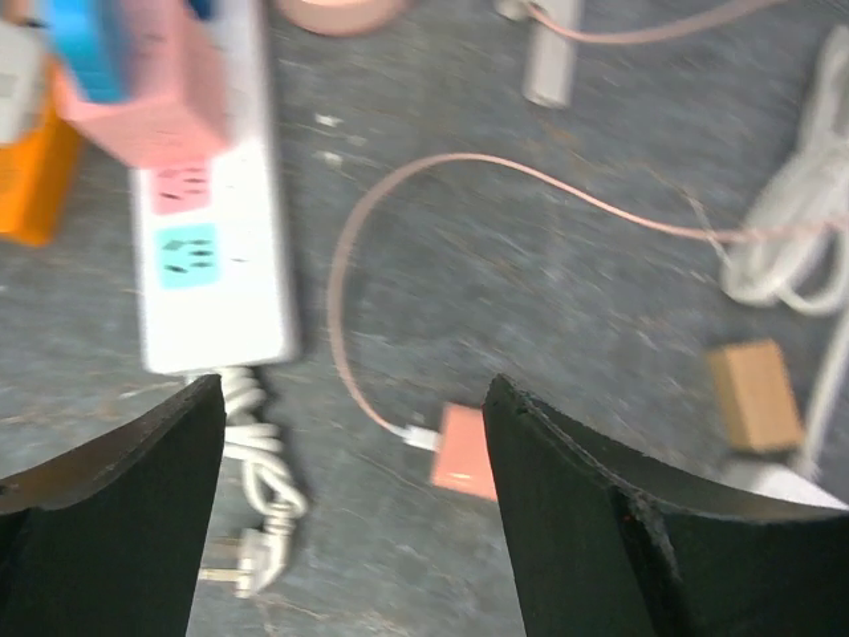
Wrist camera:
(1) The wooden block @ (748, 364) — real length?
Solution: 52 mm
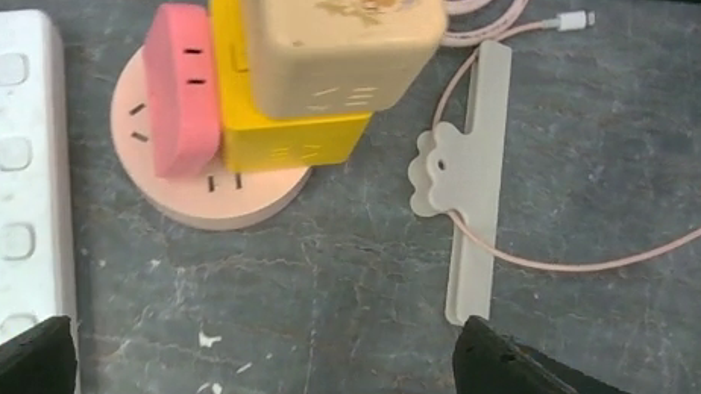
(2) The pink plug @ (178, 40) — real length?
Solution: 68 mm
